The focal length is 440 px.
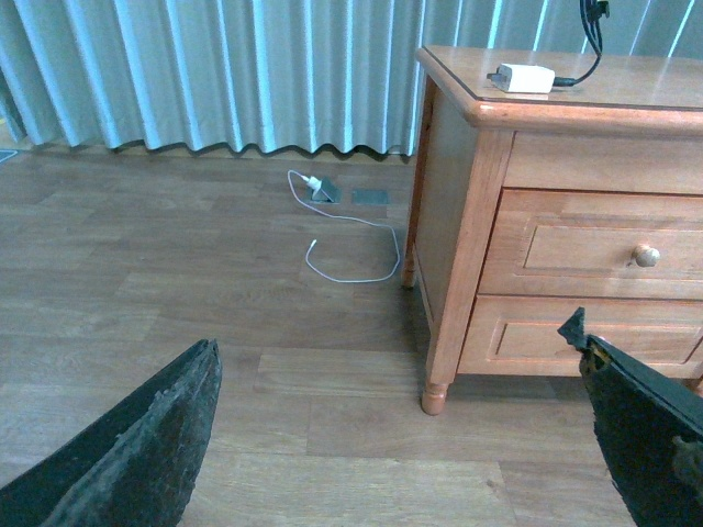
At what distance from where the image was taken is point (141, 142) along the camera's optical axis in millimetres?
1722

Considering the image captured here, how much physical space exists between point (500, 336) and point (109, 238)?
1052 mm

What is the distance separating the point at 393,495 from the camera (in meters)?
0.61

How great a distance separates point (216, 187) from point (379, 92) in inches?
26.54

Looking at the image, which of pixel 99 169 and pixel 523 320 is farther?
pixel 99 169

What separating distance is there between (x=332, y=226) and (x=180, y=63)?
2.720 ft

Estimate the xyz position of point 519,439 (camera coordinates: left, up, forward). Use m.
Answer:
(-0.266, -0.270, 0.691)

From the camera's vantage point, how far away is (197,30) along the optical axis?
1.47 m

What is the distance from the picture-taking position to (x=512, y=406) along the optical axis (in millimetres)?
746

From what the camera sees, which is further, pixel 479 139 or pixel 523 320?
pixel 523 320

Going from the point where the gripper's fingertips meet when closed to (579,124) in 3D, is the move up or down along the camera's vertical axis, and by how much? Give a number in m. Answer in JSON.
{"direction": "up", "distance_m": 0.161}

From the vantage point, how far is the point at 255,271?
3.516ft

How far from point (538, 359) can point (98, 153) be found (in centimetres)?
180.3

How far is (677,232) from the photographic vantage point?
0.52m

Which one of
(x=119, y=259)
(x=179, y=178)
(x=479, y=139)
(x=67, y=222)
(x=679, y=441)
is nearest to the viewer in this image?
(x=679, y=441)

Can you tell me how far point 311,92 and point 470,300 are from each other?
121.5 cm

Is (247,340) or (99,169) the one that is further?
(99,169)

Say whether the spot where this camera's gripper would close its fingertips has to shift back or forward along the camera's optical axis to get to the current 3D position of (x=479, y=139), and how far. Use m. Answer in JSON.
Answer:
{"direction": "forward", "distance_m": 0.348}

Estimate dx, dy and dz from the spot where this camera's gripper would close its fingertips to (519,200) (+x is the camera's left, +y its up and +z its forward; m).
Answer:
(-0.179, 0.097, 0.392)

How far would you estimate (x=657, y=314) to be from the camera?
0.59 m

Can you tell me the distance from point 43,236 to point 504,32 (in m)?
1.56

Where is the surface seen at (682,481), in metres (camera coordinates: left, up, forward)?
(-0.055, -0.035, 0.072)

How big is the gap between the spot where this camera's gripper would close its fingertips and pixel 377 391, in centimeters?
69.6

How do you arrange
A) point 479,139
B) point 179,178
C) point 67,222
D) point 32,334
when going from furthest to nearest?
point 179,178, point 67,222, point 32,334, point 479,139

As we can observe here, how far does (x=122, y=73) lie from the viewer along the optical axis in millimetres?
1547

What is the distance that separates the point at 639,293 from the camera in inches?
22.42

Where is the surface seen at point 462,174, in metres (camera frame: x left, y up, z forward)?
(-0.129, 0.111, 0.506)
